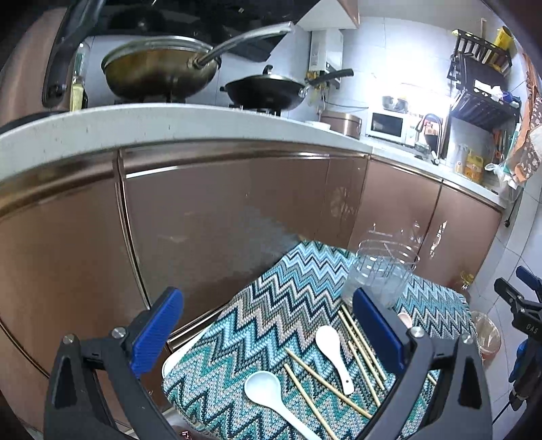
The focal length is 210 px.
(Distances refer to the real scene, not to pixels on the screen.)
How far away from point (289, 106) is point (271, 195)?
477 mm

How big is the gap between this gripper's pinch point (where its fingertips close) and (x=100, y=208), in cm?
19.8

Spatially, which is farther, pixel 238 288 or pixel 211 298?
pixel 238 288

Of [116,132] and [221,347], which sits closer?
[116,132]

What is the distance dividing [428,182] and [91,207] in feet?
4.128

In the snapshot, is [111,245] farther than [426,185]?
No

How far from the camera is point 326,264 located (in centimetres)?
54.0

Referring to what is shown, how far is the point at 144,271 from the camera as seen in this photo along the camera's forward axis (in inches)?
9.86

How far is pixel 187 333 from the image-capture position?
35.0cm

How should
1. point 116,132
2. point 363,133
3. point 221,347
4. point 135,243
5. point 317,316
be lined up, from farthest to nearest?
point 363,133 > point 317,316 > point 221,347 > point 135,243 > point 116,132

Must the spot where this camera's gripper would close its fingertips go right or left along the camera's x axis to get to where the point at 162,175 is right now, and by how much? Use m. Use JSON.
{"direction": "left", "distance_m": 0.129}

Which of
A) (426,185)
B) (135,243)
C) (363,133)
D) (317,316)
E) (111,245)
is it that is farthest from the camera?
(363,133)

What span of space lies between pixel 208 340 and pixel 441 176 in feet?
3.936

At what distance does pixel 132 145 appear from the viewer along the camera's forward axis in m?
0.180

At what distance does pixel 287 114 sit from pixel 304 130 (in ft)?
3.158

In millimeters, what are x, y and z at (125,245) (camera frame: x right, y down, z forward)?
(-178, 22, 215)

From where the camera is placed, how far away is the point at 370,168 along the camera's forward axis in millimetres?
1037

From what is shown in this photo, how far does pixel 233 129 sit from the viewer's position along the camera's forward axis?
278mm

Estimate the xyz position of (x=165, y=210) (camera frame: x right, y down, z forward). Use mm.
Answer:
(-134, -23, 247)

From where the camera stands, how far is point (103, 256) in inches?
7.58

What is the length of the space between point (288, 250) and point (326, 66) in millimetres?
1354

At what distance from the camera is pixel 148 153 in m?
0.200

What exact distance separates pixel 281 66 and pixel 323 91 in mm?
567

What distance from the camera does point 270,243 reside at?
1.603ft

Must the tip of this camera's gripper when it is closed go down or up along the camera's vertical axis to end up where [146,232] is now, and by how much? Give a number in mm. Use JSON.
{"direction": "up", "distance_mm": 29}

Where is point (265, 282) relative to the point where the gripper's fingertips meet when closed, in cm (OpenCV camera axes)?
(-0.5, 8.6, 31.6)

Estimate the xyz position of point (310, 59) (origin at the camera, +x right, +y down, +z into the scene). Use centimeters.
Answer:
(30.5, -121.0, 111.2)
